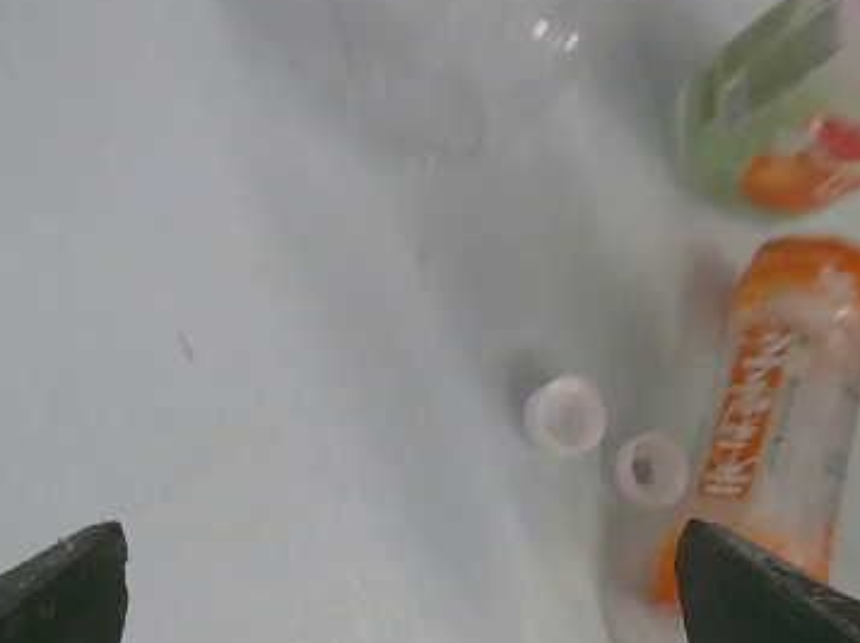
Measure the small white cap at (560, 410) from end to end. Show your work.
Real size ≈ 3.3 cm
Endpoints: (547, 383), (583, 454)
Size in the image = √((583 - 547)² + (454 - 383)²) = 80 px
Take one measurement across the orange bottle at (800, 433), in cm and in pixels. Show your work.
Real size ≈ 5.4 cm
Endpoints: (714, 412), (849, 446)
Size in the image = √((849 - 714)² + (446 - 412)²) = 139 px
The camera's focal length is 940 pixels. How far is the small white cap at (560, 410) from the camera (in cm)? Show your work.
Distance from the camera = focal length × real size / size in the image = 940 × 3.3 / 80 = 38.8 cm
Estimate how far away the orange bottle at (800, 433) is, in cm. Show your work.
Distance from the camera = focal length × real size / size in the image = 940 × 5.4 / 139 = 36.5 cm
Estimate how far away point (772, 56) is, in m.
0.400
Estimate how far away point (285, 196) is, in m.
0.358
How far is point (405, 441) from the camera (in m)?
0.358
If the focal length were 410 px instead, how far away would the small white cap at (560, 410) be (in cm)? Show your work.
Distance from the camera = focal length × real size / size in the image = 410 × 3.3 / 80 = 16.9 cm
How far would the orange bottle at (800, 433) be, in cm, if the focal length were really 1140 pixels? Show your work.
Distance from the camera = focal length × real size / size in the image = 1140 × 5.4 / 139 = 44.3 cm
